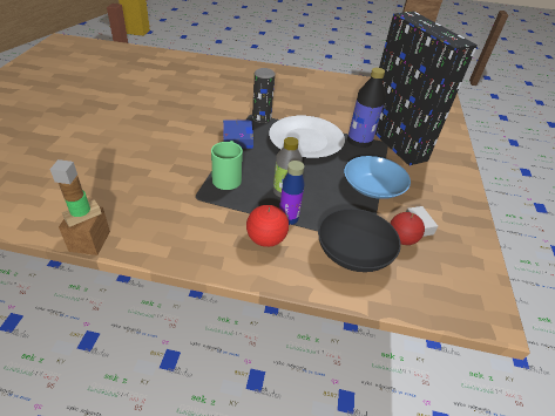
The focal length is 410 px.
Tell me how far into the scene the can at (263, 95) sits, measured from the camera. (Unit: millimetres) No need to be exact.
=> 1068
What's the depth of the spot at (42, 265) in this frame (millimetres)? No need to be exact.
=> 1603
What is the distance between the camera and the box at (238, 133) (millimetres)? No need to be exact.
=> 1031
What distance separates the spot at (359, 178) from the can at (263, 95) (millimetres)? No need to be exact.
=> 331
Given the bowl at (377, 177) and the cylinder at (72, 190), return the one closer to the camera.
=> cylinder
